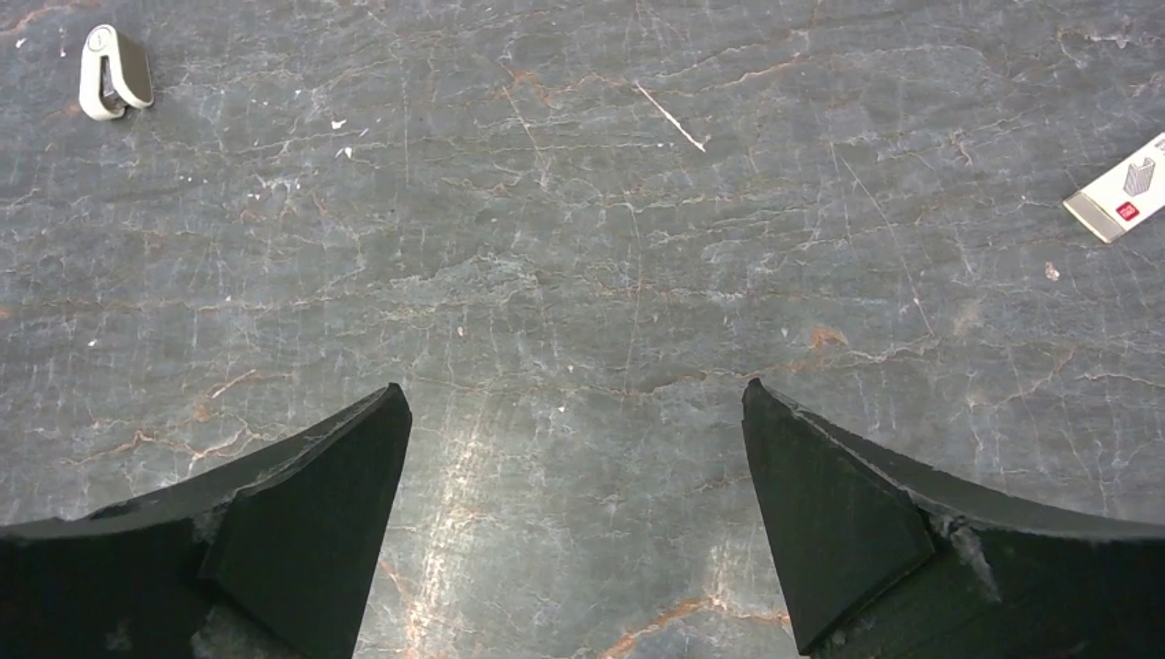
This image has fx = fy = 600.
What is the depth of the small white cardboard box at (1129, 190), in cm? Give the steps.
Physical span: about 3.1 cm
Endpoints: (1113, 168), (1148, 217)
Span in the image = sqrt((1148 - 1113)^2 + (217 - 168)^2) = 60 px
Depth = focal length * physical span / span in the image = 600 * 3.1 / 60 = 31.0 cm
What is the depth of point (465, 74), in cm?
40.7
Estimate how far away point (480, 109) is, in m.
0.399
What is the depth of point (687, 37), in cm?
38.6
